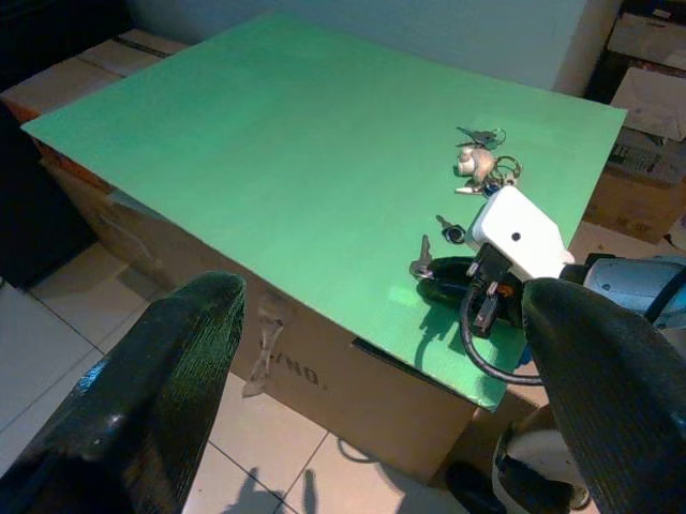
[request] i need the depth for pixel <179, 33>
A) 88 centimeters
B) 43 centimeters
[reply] A) 88 centimeters
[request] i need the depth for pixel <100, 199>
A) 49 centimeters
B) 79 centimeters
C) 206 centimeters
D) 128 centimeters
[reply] B) 79 centimeters
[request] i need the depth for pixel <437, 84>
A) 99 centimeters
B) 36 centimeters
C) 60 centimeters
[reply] C) 60 centimeters
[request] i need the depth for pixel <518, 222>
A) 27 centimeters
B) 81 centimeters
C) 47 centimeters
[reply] A) 27 centimeters
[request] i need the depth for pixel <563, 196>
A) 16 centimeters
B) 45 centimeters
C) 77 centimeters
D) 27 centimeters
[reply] B) 45 centimeters
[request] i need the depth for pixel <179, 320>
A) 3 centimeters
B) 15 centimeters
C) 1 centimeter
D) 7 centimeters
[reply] D) 7 centimeters
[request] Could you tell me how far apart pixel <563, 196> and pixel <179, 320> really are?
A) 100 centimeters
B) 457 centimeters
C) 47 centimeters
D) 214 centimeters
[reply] C) 47 centimeters
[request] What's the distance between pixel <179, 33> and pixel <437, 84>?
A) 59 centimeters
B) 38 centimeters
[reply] A) 59 centimeters
